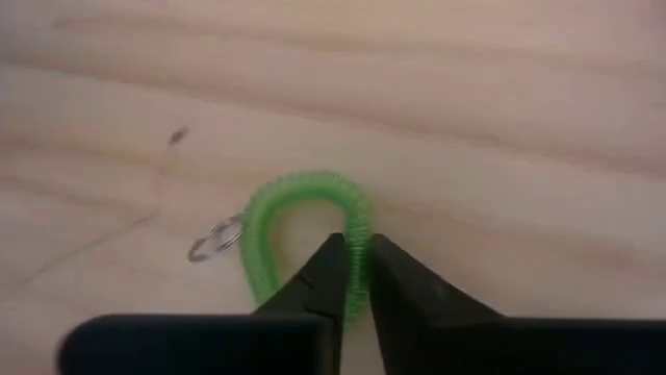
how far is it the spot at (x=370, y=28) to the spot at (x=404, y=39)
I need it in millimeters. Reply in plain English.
That's roughly 13 mm.
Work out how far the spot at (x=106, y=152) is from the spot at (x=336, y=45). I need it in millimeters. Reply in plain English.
That's roughly 106 mm.
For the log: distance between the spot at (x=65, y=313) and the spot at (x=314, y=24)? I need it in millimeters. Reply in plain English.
Close to 151 mm.
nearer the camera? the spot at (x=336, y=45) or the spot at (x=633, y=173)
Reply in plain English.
Closer: the spot at (x=633, y=173)
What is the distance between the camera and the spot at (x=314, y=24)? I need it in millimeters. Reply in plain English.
It's 131 mm away.
